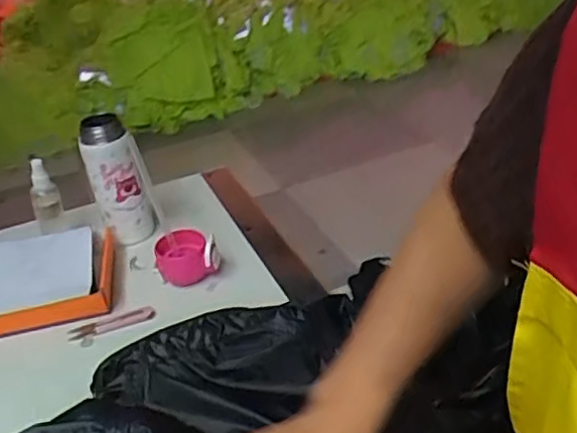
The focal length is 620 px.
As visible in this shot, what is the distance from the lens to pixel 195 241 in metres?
0.827

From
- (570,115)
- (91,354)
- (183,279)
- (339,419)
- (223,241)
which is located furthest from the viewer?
(223,241)

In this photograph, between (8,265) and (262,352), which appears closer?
(262,352)

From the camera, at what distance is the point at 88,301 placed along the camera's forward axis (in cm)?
75.7

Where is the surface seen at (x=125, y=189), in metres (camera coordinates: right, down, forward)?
(-0.230, -0.038, 0.869)

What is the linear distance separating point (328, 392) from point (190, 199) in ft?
1.983

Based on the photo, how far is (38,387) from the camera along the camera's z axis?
693mm

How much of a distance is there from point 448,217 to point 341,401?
0.150m

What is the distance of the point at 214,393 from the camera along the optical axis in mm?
603

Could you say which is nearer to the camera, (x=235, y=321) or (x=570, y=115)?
(x=570, y=115)

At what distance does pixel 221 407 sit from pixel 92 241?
1.214ft

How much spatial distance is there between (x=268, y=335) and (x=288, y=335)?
21 millimetres

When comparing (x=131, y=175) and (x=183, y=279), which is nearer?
(x=183, y=279)

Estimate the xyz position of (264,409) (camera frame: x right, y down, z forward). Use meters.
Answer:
(-0.023, 0.187, 0.600)

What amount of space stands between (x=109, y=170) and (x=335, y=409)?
543 mm

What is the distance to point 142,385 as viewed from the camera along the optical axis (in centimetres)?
60.6

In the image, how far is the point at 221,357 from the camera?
0.627m

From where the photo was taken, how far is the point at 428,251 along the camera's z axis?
1.448 ft

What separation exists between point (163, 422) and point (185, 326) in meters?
0.108

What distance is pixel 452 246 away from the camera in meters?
0.439

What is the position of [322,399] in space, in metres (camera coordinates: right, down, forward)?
(0.025, 0.131, 0.442)

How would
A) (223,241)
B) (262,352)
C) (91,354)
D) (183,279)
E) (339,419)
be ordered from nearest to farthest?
(339,419)
(262,352)
(91,354)
(183,279)
(223,241)

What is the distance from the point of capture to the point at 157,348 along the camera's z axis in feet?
2.069
